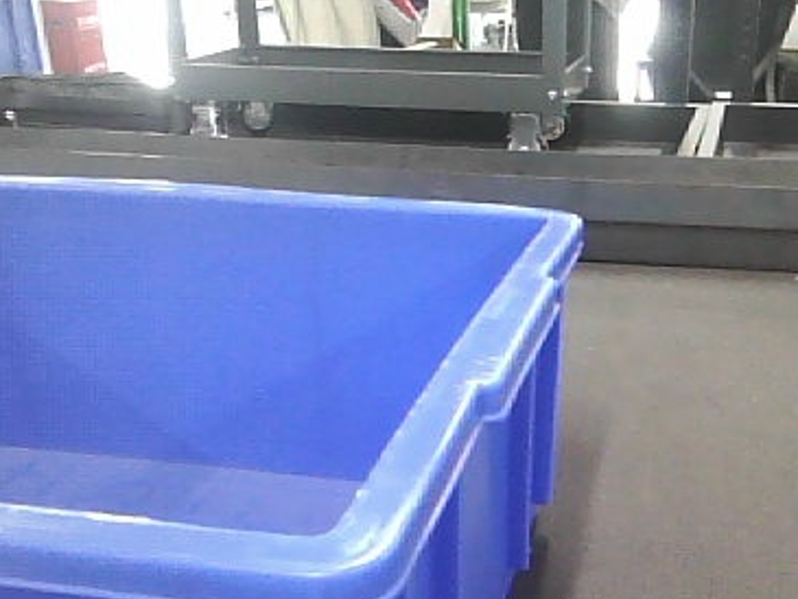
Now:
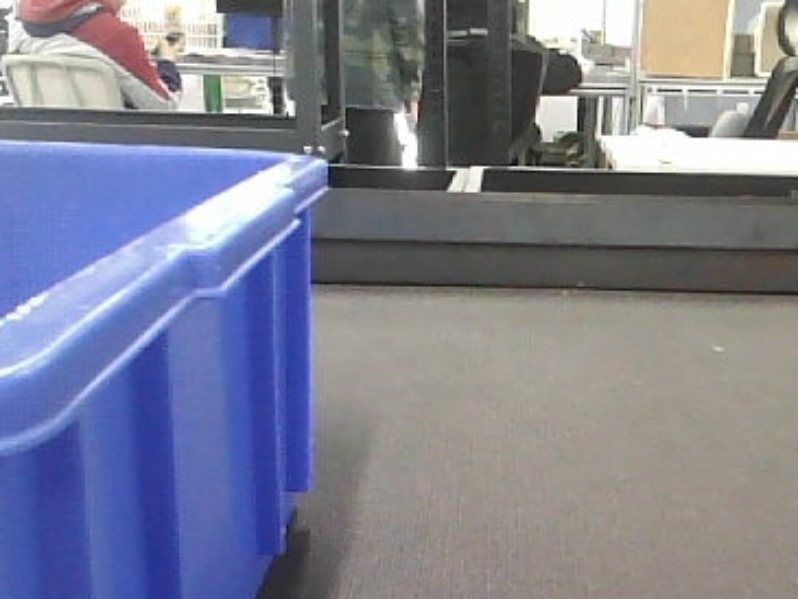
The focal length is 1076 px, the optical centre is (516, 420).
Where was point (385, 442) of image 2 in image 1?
[617, 448]
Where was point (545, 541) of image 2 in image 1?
[758, 569]
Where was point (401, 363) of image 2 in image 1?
[633, 358]
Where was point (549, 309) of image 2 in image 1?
[780, 298]
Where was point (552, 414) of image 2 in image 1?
[774, 425]
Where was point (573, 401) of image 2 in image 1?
[796, 411]
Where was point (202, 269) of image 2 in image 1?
[489, 400]
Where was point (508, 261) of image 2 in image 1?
[742, 245]
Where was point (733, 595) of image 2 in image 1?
out of view
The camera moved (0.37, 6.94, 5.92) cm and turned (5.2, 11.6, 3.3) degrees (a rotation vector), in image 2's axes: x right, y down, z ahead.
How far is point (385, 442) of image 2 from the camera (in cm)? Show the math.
In image 1: (617, 448)
Lens distortion: small
With the camera's turn undone = (617, 448) rotated by (-5.2, -11.6, -3.3) degrees = (403, 547)
Disparity in y = 547 − 442 = 105 px
Pixels from centre = 547 − 420 = 127 px
Depth = (focal length × move down − pixels from centre × move ahead) ÷ disparity = (1076 × 6.94 − 127 × 5.92) ÷ 105 = (7467.44 − 751.84) ÷ 105 = 6715.6 ÷ 105 = 64.0 cm
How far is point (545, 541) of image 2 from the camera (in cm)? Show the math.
In image 1: (758, 569)
Lens distortion: small
With the camera's turn undone = (758, 569) rotated by (-5.2, -11.6, -3.3) degrees = (549, 657)
Disparity in y = 657 − 541 = 116 px
Pixels from centre = 657 − 420 = 237 px
Depth = (focal length × move down − pixels from centre × move ahead) ÷ disparity = (1076 × 6.94 − 237 × 5.92) ÷ 116 = (7467.44 − 1403.04) ÷ 116 = 6064.4 ÷ 116 = 52.3 cm
